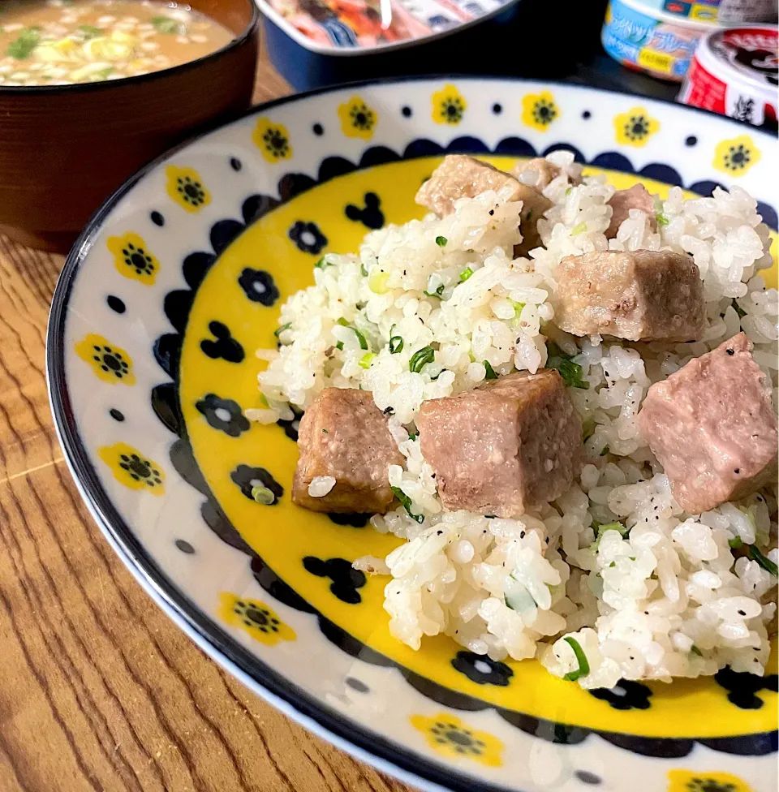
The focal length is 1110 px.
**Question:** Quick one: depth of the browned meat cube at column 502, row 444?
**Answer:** about 19.1 cm

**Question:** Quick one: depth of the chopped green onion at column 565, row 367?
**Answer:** about 21.5 cm

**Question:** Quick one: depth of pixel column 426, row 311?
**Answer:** about 22.8 cm

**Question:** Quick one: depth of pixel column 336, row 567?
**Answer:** about 19.9 cm

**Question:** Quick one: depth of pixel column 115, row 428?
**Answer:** about 19.2 cm

